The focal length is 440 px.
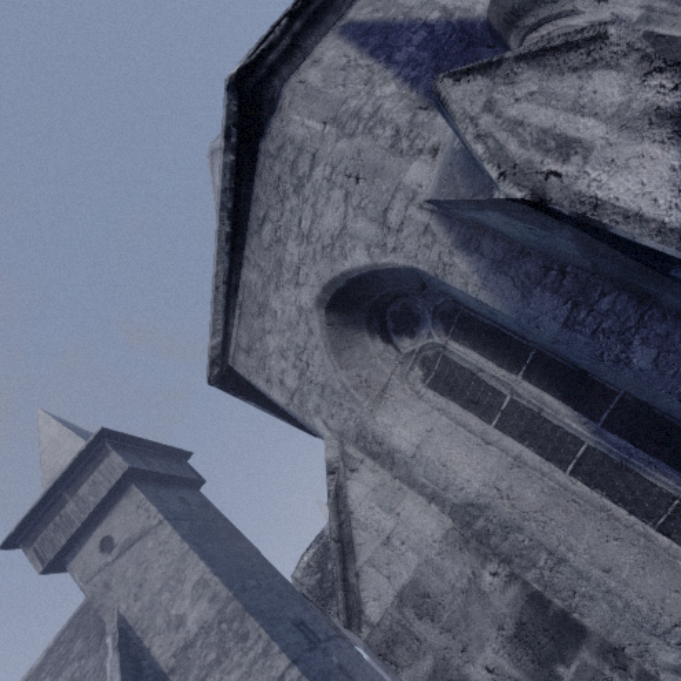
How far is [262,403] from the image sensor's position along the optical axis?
5.72 meters

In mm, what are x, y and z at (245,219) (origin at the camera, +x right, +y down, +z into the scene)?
(-839, -1073, 4194)

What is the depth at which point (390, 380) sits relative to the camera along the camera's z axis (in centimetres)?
389

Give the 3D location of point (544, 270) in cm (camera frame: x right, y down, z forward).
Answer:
(122, -41, 258)

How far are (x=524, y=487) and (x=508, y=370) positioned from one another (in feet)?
2.95

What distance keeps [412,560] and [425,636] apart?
1.69 feet

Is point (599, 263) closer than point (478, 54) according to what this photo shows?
Yes

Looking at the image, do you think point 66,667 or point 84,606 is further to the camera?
point 84,606

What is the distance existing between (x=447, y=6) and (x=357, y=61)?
792 millimetres

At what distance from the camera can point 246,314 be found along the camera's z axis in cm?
449

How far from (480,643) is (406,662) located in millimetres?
542

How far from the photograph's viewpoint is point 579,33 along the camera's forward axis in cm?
150

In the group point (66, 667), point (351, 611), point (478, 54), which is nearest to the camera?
point (351, 611)

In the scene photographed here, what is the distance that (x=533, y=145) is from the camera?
1.59 metres

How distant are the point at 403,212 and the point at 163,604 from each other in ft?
42.2

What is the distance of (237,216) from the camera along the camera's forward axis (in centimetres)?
417

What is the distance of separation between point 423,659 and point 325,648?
35.6ft

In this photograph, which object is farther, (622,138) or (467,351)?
(467,351)

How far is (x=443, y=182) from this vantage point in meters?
2.42

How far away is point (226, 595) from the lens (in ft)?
36.9

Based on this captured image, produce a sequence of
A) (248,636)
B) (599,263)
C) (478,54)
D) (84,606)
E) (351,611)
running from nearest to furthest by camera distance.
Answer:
(599,263)
(351,611)
(478,54)
(248,636)
(84,606)

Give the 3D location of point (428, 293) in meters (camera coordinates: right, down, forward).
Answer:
(0.75, -0.38, 3.68)

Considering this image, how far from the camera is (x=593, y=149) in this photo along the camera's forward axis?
1.49 metres
